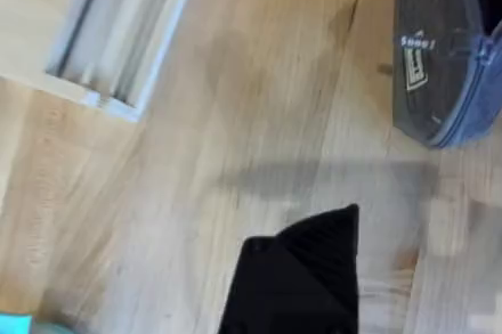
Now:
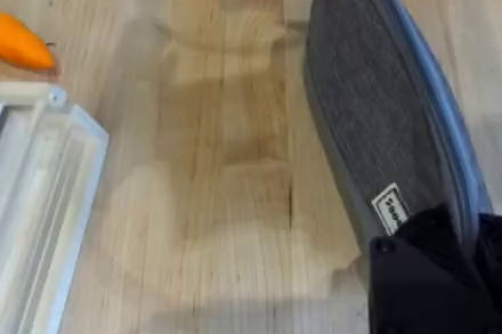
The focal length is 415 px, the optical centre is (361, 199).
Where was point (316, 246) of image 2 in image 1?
[364, 51]
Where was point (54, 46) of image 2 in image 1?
out of view
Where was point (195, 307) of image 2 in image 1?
[261, 71]
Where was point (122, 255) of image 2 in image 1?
[214, 16]
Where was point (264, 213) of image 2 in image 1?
[329, 12]
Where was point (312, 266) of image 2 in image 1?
[356, 66]
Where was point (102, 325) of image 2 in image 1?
[192, 64]
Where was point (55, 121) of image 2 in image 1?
out of view
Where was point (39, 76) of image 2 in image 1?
out of view
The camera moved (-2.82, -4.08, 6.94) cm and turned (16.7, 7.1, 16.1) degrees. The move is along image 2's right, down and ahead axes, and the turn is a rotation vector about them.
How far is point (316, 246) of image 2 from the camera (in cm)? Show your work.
Same point in image 1: (364, 51)
Lens distortion: small
With the camera's turn undone = (364, 51) rotated by (-16.7, -7.1, -16.1) degrees = (291, 187)
Disparity in y = 187 - 246 = -59 px
Pixels from centre = 187 - 199 = -12 px
Depth = (focal length * move down - pixels from centre * move ahead) / disparity = (415 * (-4.08) - (-12) * 6.94) / (-59) = (-1693.2 - (-83.28)) / (-59) = -1609.92 / (-59) = 27.3 cm
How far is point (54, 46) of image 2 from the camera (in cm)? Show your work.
Same point in image 1: out of view, so can't triangulate
Depth ~ 31.0 cm
